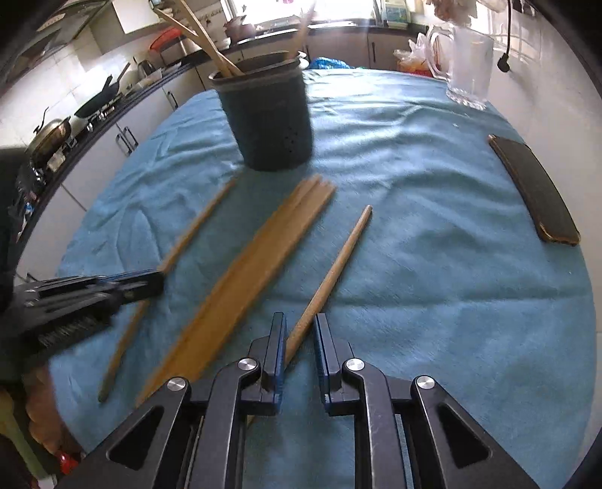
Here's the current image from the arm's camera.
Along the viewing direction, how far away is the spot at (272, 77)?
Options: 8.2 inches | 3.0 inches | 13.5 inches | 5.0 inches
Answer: 5.0 inches
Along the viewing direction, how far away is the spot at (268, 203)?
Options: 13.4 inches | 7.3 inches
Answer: 7.3 inches
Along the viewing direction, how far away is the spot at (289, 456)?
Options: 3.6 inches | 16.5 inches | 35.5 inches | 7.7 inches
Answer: 3.6 inches
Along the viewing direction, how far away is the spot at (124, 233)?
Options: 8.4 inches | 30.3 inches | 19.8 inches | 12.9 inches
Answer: 8.4 inches
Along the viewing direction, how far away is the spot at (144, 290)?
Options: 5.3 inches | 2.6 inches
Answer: 5.3 inches
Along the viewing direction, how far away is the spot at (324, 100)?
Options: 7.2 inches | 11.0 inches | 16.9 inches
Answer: 11.0 inches
